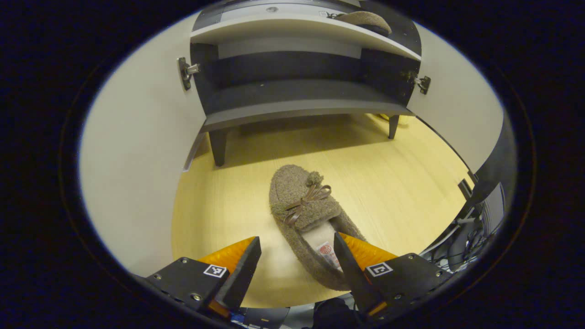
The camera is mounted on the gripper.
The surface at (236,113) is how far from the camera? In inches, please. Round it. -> About 8 in
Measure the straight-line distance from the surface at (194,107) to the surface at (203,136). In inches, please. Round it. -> About 10 in
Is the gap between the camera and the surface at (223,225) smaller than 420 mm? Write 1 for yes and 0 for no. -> 1
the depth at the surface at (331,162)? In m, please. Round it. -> About 0.30 m
